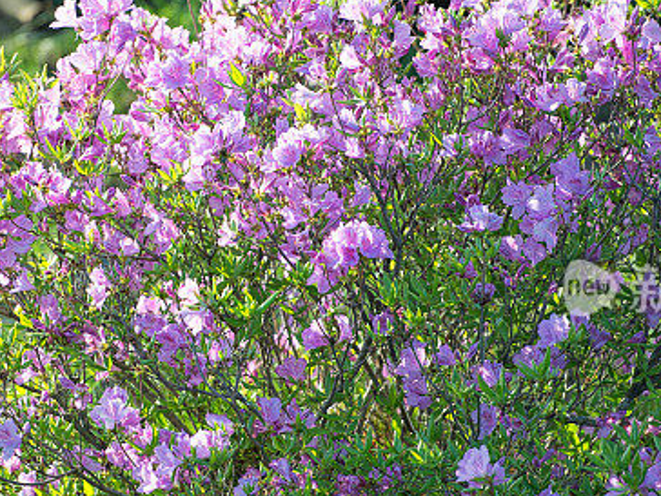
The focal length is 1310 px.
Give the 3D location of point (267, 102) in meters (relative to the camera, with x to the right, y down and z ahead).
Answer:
(-0.12, -0.27, 2.41)

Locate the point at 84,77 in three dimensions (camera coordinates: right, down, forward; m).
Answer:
(-0.46, -0.32, 2.46)

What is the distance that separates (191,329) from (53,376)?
287mm

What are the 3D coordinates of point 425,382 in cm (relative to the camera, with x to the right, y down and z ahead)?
(17, 24, 238)

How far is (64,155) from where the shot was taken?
235cm

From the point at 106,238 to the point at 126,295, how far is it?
0.12m

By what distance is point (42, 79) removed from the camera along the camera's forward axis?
2446 millimetres

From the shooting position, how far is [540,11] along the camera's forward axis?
2393mm

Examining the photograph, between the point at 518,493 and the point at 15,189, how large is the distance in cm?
102

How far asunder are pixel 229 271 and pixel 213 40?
47 cm

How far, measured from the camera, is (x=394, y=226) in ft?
7.84

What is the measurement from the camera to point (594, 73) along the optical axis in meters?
2.41

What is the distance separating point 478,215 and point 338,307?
1.59 ft

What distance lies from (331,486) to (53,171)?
0.74 meters

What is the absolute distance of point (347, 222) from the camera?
234 centimetres

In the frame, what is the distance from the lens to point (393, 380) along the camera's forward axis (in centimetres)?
262

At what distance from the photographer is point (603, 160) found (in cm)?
252

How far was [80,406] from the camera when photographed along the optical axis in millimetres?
2469
